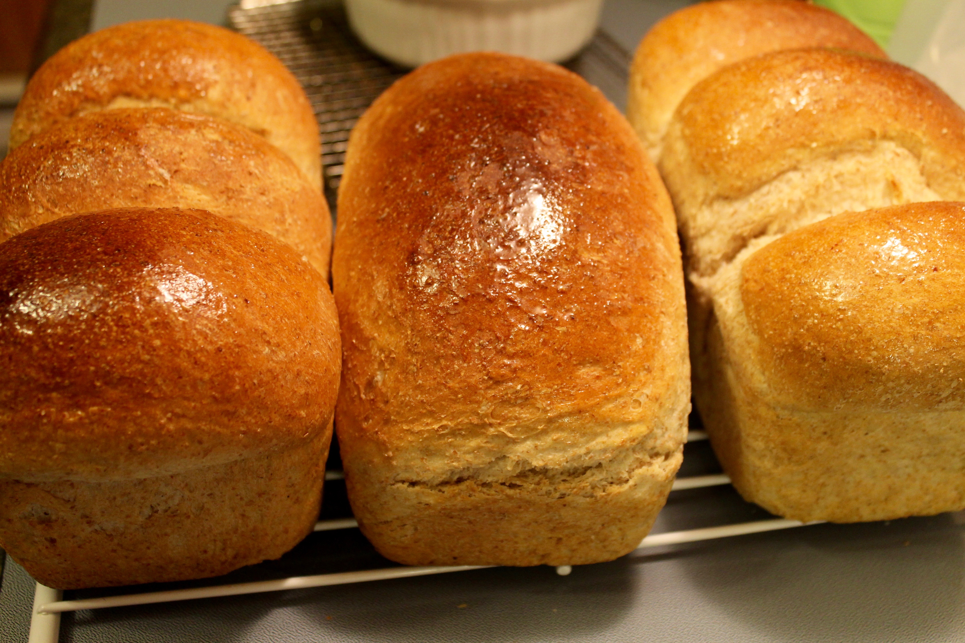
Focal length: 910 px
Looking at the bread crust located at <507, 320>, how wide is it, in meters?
about 0.11 m
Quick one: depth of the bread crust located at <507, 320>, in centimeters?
about 29 cm
